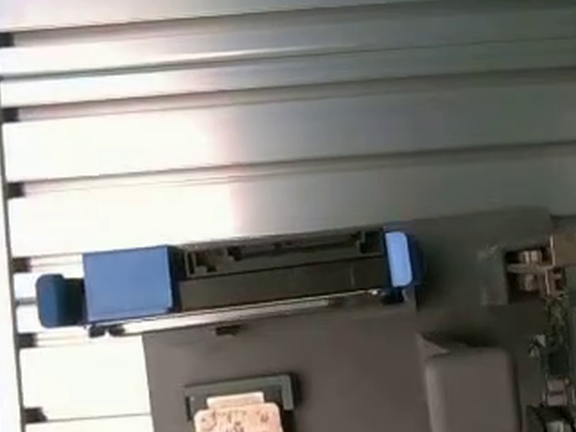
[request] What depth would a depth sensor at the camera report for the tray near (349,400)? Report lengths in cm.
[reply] 35.4
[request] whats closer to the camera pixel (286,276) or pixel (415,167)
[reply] pixel (286,276)
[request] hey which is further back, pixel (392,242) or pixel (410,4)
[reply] pixel (410,4)
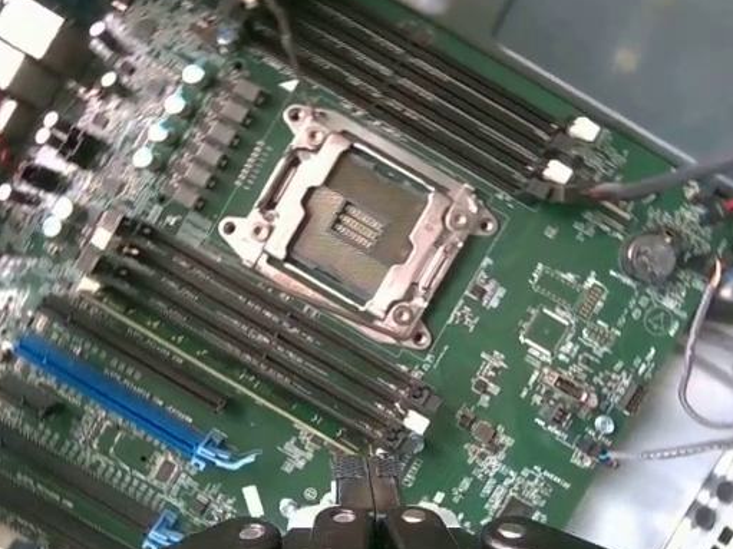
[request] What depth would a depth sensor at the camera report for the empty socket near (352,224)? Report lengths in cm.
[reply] 24.2
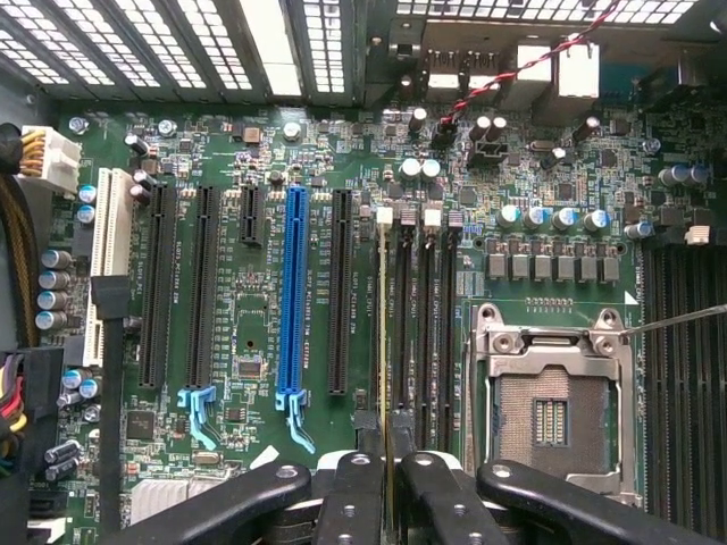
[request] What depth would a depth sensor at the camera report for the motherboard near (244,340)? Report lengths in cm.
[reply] 20.2
